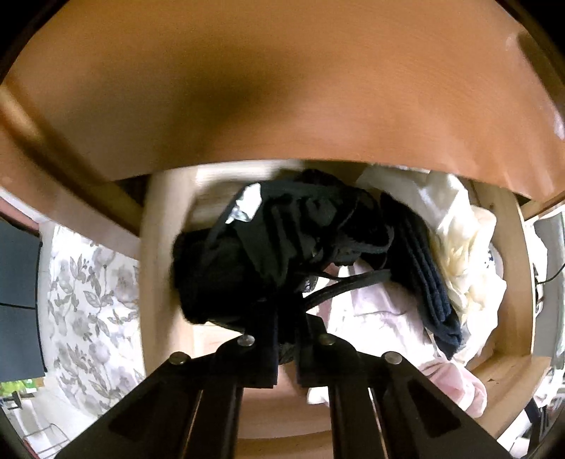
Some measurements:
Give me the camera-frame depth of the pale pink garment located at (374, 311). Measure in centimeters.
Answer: ~12.6 cm
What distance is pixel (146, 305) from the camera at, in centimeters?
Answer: ~8.7 cm
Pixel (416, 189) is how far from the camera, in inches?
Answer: ~3.9 in
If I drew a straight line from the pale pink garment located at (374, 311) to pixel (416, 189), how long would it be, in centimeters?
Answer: ~7.9 cm
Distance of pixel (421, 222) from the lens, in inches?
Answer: ~4.2 in
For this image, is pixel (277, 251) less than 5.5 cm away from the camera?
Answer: no
